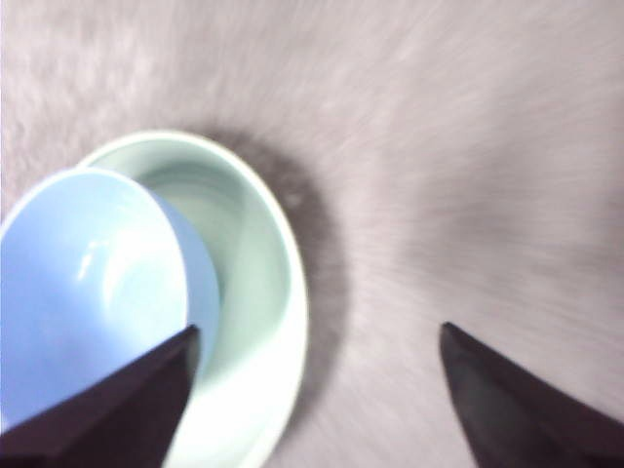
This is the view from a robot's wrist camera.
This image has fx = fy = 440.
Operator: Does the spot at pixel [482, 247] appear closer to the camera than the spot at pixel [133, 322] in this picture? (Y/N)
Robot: Y
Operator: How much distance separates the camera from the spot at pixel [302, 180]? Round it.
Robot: Looks like 23 cm.
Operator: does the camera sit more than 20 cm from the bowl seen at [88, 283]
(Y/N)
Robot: Y
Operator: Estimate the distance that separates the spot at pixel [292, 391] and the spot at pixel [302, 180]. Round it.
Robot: My estimate is 10 cm.
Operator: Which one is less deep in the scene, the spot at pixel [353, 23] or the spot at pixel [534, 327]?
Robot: The spot at pixel [534, 327] is closer to the camera.
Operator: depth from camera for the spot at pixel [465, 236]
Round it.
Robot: Estimated at 19 cm.
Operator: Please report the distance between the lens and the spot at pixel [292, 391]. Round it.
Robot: The depth is 20 cm.
